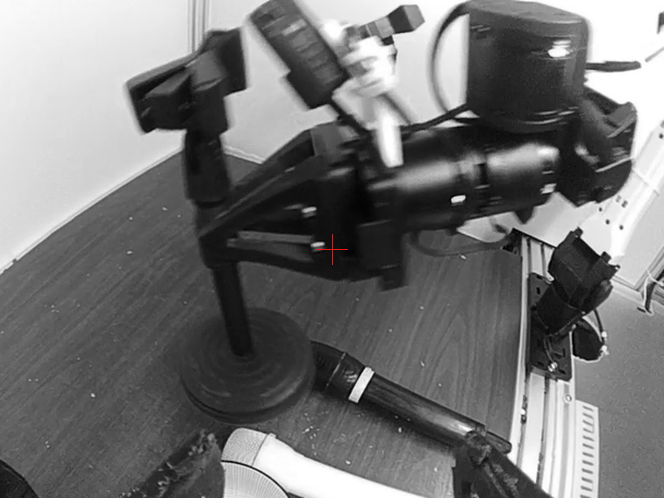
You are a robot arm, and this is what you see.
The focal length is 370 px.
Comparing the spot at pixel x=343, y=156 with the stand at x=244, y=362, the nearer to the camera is the spot at pixel x=343, y=156.
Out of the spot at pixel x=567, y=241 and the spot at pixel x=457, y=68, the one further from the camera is the spot at pixel x=457, y=68.
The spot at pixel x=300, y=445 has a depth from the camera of 31 cm.
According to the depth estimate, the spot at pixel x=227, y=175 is 18 cm from the camera.
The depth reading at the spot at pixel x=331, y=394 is 35 cm.
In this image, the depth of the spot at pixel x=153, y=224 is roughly 53 cm.
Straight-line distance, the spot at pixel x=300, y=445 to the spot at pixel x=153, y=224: 40 cm.
